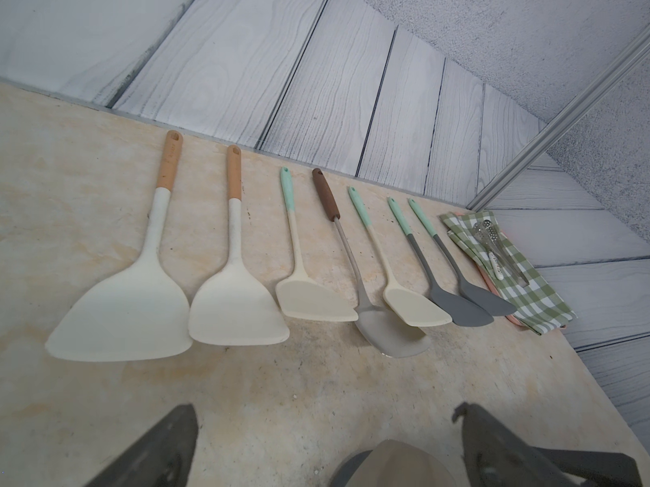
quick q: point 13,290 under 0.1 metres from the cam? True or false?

False

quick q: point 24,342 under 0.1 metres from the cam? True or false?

False

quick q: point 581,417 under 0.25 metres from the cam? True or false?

False

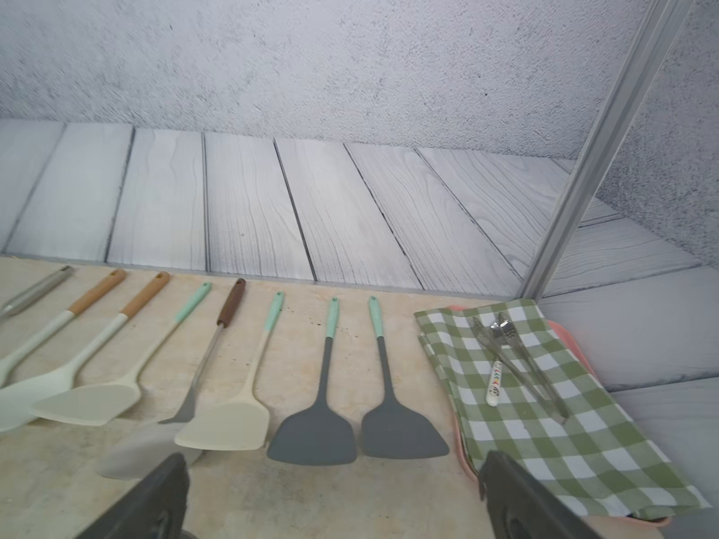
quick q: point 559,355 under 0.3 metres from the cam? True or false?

False

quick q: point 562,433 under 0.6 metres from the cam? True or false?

True

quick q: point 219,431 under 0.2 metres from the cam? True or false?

False

